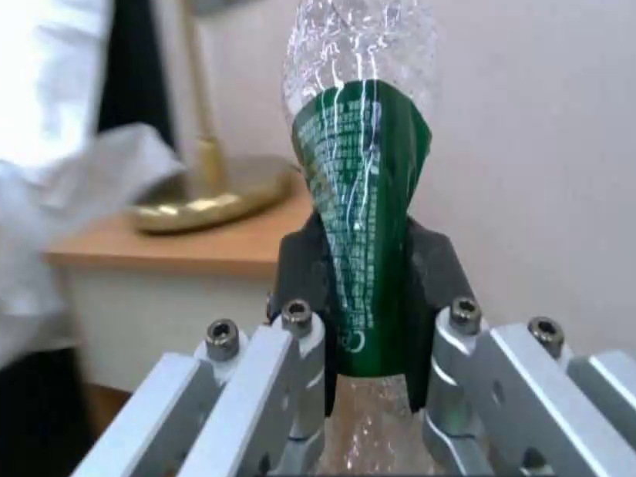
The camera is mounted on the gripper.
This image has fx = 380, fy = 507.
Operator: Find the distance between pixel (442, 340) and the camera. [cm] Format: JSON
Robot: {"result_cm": 8.7}
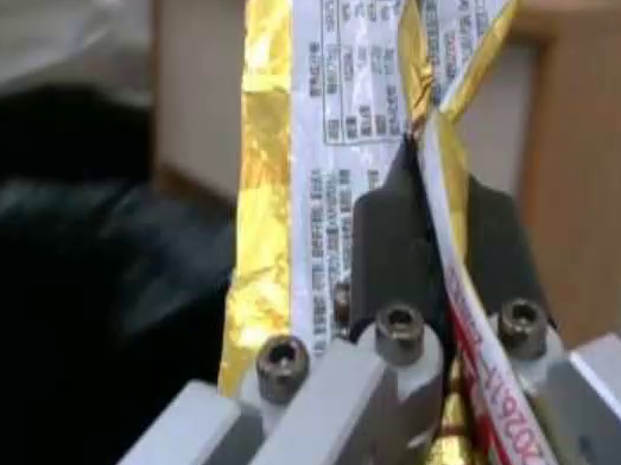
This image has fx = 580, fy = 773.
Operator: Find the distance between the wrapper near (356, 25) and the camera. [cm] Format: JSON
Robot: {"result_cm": 14.5}
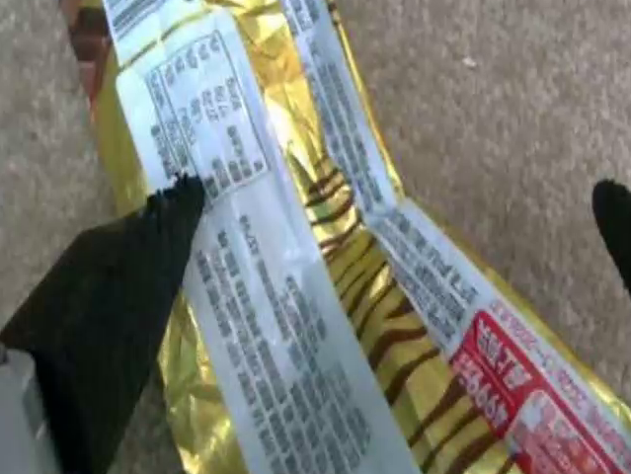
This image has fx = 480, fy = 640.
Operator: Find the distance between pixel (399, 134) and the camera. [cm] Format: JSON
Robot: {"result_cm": 14.4}
